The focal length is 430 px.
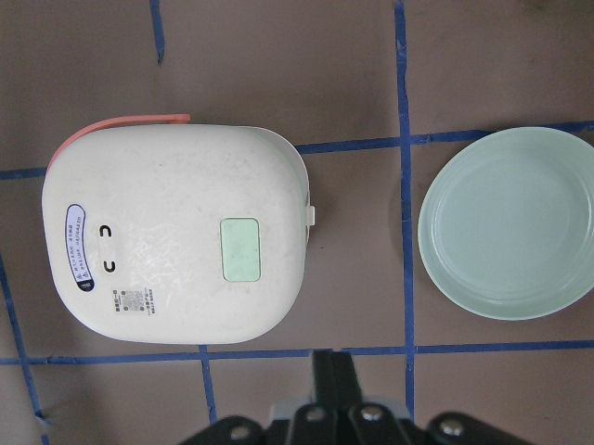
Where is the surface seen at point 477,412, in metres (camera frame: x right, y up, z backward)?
(0.211, -0.224, -0.509)

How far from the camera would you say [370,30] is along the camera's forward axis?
424 millimetres

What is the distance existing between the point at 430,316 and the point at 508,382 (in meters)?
0.12

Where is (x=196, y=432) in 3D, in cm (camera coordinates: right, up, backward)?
(-13.2, -27.1, -55.6)

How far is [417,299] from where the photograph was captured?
484mm

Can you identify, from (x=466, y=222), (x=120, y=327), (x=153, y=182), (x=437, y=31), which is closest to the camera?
(x=153, y=182)

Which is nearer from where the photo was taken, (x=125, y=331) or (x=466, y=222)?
(x=125, y=331)

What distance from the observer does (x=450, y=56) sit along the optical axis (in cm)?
42.2

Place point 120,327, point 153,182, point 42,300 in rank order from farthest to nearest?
point 42,300
point 120,327
point 153,182

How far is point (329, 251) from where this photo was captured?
0.48 metres

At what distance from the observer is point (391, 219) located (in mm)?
465

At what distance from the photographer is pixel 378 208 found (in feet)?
1.52

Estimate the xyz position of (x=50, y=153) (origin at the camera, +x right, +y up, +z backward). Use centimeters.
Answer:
(-28.0, 7.8, -48.5)

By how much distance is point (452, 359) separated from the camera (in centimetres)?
49.6

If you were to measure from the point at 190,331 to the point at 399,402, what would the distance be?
311mm

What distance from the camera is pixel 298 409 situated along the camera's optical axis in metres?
0.12

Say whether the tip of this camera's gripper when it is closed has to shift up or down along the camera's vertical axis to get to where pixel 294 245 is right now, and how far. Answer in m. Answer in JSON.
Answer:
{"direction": "up", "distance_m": 0.042}

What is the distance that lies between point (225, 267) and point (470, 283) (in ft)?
0.95

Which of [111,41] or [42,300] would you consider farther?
[42,300]

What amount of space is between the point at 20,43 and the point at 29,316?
0.32 metres

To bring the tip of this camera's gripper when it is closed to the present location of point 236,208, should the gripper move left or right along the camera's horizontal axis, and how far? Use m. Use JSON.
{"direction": "left", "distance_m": 0.053}

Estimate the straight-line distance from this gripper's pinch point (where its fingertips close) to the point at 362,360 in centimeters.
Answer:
36.8

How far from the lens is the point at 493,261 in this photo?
0.46 metres

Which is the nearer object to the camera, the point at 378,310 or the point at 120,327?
the point at 120,327

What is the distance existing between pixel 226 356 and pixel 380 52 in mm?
385

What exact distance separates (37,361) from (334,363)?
0.55 metres

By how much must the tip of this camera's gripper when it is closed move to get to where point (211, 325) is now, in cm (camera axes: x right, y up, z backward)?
(-7.4, -1.6, -14.8)
